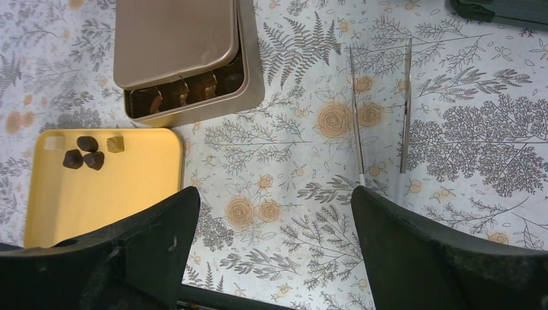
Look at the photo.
Q: Imagine arms parked at each side of the frame. Which arm, left or right, would need to stretch more to reach the chocolate at pixel [95, 161]?
A: right
Q: Panning which way, left or right, would be sensible if you want the yellow tray at pixel [122, 194] centred in the shot?
A: left
